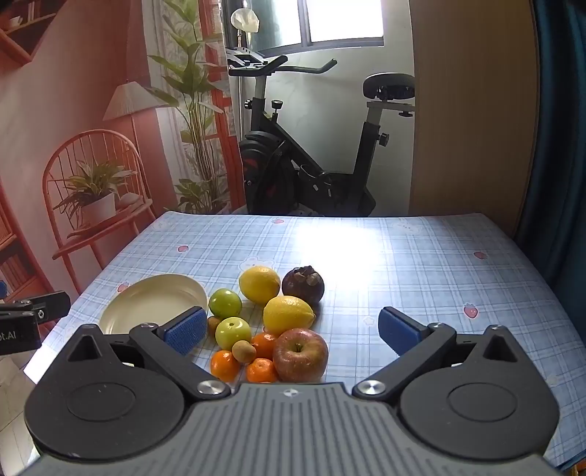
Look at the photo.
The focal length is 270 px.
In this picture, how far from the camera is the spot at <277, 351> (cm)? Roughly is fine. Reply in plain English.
29 cm.
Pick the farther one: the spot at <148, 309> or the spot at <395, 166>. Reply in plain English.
Probably the spot at <395, 166>.
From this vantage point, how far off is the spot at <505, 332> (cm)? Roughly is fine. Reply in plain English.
I'd say 7 cm.
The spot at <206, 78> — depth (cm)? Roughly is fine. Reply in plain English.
It's roughly 100 cm from the lens.
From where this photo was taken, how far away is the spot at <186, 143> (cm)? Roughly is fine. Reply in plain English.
105 cm from the camera.
